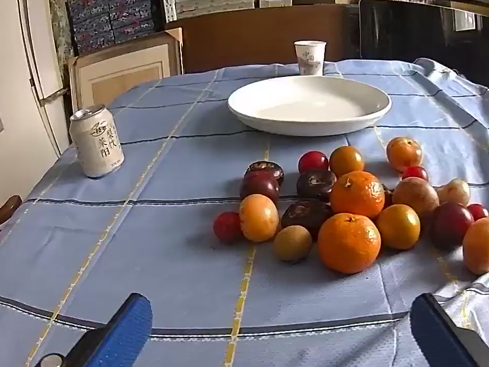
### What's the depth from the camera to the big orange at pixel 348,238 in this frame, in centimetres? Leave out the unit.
21.8

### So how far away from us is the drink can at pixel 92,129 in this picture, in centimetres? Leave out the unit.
34.8

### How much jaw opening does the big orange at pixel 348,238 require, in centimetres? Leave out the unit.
4.6

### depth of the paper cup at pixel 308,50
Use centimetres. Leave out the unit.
64.7

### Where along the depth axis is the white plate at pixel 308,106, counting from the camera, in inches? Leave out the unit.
20.8

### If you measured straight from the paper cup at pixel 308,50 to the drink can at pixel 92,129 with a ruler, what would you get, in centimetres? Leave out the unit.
49.9

